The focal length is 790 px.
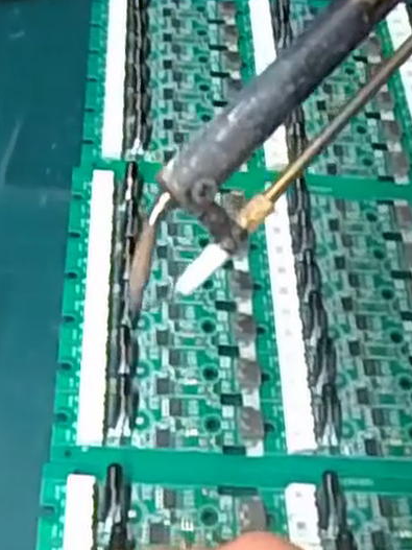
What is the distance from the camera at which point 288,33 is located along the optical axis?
33.9 cm

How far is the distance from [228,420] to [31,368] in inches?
2.52

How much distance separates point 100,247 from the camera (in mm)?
273

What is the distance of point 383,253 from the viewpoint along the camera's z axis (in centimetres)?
29.5

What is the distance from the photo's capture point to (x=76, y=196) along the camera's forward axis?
0.284m

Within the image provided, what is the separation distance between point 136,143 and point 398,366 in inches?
4.78

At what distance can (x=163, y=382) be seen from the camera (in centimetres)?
25.6

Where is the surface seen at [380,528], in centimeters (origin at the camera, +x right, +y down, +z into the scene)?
(4.9, 7.1, 24.7)

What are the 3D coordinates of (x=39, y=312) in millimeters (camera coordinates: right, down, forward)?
(-56, 12, 267)

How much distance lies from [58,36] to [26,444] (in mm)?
171

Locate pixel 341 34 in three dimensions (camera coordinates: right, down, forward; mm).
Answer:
(33, -58, 190)

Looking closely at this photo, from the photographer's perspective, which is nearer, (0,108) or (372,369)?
(372,369)

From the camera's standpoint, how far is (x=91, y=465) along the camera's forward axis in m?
0.240

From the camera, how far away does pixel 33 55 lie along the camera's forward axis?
1.039 ft

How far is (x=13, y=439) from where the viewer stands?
0.245 metres

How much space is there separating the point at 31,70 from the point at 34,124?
0.030 m

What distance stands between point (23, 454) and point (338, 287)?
11.9 cm

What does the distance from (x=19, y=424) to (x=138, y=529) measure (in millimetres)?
47

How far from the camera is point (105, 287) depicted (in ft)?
0.870
